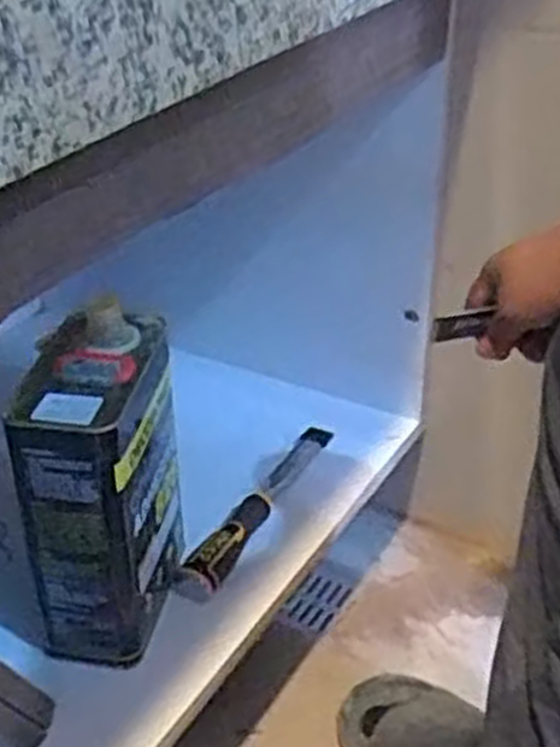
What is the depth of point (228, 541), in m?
0.90
